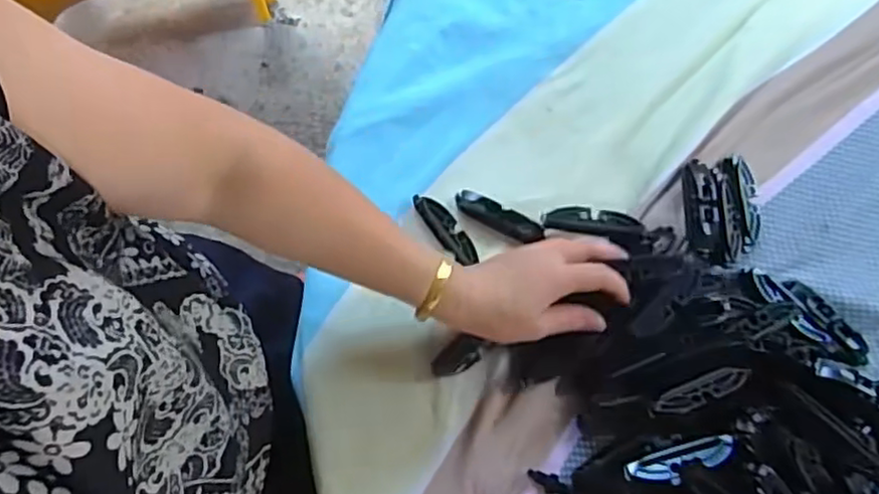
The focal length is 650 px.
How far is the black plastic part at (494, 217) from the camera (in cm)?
53.8
